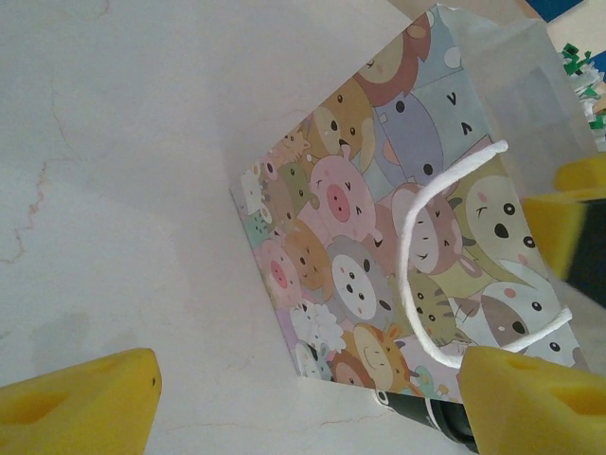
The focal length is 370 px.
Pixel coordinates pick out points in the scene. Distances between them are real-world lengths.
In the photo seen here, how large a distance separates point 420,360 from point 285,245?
14.8 centimetres

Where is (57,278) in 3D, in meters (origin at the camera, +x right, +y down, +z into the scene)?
(-0.194, 0.040, 0.290)

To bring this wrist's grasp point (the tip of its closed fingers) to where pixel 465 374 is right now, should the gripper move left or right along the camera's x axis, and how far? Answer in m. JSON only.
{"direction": "right", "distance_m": 0.038}

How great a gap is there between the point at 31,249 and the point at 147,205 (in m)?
0.094

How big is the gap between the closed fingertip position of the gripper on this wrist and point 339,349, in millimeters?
231

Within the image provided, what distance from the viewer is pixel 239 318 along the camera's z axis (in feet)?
1.190

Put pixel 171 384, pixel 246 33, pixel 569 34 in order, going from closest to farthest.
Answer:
pixel 171 384 → pixel 246 33 → pixel 569 34

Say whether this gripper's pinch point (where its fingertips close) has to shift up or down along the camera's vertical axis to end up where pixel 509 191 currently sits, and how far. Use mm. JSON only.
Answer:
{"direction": "up", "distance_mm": 51}

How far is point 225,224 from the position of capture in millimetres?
376

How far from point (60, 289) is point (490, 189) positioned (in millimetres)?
309

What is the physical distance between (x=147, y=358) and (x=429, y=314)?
17.8 cm

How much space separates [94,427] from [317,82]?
479 mm

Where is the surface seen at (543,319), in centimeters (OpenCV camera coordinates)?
(11.1, 4.3, 17.1)

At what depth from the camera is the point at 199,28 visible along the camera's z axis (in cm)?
40.9

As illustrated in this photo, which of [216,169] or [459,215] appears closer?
[459,215]

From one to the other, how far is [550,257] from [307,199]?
0.171 m

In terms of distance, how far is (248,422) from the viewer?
346mm

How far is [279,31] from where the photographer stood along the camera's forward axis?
470mm

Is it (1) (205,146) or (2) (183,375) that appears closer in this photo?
(2) (183,375)

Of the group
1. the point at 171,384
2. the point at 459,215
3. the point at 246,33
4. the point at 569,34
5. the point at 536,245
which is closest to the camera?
the point at 536,245

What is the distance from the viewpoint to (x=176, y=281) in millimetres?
339

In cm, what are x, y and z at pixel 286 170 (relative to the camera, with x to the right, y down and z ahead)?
(-1.4, -4.6, 30.0)

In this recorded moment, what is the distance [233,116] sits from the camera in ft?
1.337

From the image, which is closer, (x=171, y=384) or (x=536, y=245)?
(x=536, y=245)

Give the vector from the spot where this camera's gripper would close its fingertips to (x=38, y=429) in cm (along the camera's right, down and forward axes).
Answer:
(-4.3, -0.3, -3.6)

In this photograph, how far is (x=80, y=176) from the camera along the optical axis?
1.034 ft

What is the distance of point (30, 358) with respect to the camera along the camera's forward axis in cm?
27.2
